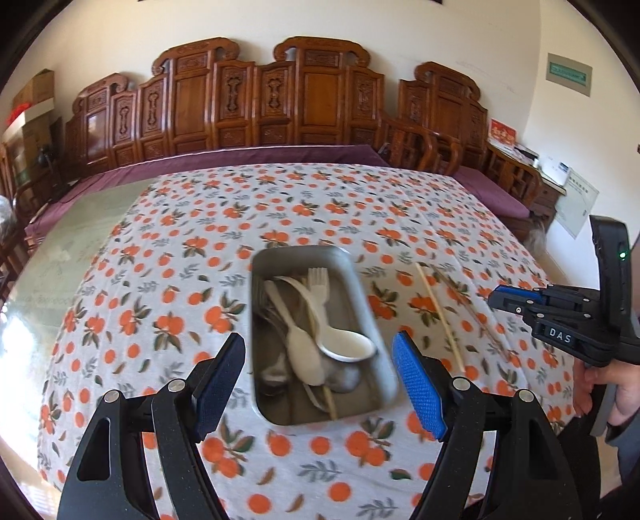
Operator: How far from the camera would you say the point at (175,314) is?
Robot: Around 0.279 m.
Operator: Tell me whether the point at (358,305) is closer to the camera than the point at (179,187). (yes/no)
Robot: Yes.
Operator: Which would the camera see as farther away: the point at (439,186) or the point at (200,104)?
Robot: The point at (200,104).
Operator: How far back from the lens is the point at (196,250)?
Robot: Around 0.370 m.
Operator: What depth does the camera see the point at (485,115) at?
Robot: Around 1.143 m.
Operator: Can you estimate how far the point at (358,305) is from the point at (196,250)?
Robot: Around 0.274 m.
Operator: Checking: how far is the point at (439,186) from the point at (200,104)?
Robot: Around 1.224 m.
